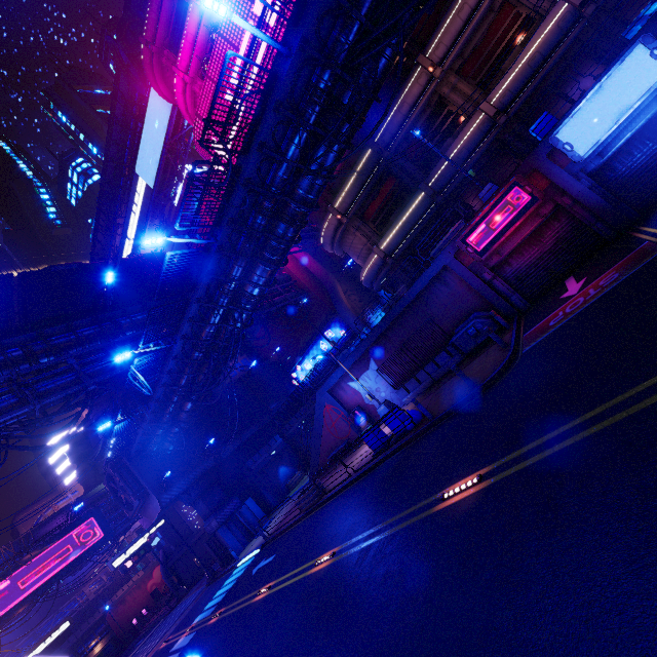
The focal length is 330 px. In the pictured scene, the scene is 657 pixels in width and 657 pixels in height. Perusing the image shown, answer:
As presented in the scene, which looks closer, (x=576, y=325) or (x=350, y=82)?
(x=576, y=325)

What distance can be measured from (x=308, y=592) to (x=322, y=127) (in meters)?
16.4

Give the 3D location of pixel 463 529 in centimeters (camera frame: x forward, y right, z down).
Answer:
(630, 259, 385)

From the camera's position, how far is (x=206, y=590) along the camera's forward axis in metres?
27.8

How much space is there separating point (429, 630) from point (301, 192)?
14.7 meters

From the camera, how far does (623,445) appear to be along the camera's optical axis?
4832 millimetres

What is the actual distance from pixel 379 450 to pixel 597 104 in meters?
16.5

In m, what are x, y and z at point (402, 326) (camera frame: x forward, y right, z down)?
(19.39, 4.39, -0.09)

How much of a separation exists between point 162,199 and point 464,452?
50.2m

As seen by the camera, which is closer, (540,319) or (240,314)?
(540,319)

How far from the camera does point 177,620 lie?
92.0ft

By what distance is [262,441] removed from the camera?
1494 inches

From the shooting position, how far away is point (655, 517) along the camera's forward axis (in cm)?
368

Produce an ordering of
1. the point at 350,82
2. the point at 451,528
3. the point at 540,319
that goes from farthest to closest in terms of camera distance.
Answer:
the point at 540,319 > the point at 350,82 > the point at 451,528

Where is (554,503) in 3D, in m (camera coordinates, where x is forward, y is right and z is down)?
(5.00, 3.45, 2.66)

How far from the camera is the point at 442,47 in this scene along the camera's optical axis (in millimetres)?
18422

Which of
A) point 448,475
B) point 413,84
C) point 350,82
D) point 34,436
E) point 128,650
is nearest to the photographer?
point 448,475

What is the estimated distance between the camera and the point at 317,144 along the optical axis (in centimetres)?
1352

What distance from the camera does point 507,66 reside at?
17891 mm

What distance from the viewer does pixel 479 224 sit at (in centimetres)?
1529

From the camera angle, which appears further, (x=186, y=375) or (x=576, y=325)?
(x=186, y=375)

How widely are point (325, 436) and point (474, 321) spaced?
14592 mm

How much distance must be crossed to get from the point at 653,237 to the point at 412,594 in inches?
483
